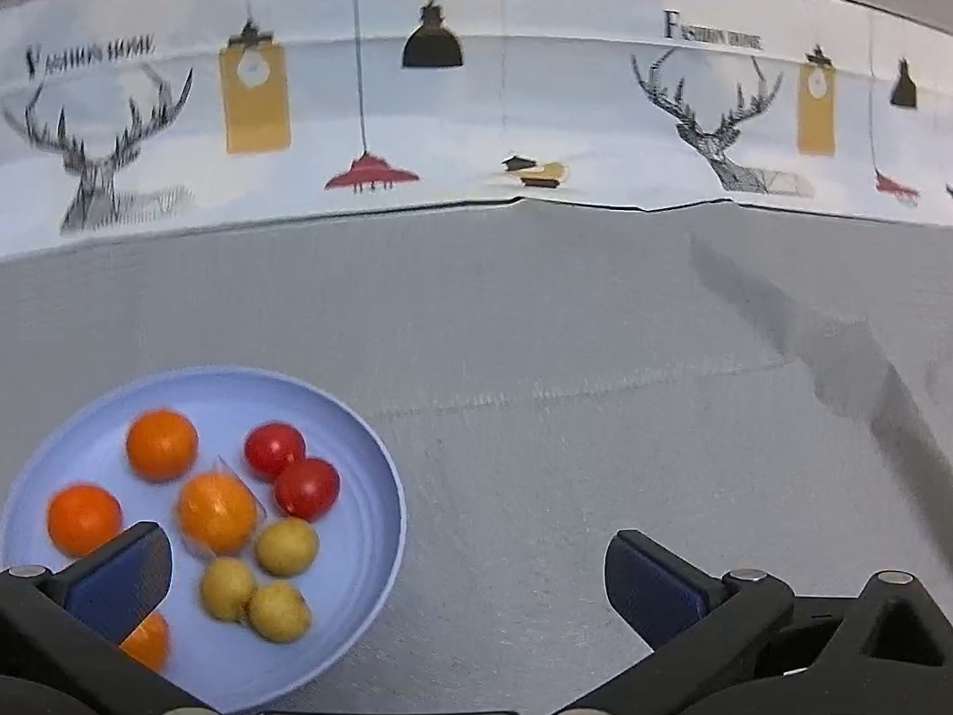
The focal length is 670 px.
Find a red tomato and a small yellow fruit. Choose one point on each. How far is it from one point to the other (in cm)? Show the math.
Red tomato: at (307, 487), depth ≈ 32.1 cm
Small yellow fruit: at (288, 543), depth ≈ 30.1 cm
Gap in the image plane ≈ 2.4 cm
Depth gap = 32.1 - 30.1 = 2.0 cm
Total distance = √(gap in the image plane² + depth gap²) = √(2.4² + 2.0²) = 3.1 cm
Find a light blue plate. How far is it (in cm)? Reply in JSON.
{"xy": [223, 665], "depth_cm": 27.2}
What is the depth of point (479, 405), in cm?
39.2
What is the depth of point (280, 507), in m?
0.334
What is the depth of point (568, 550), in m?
0.322
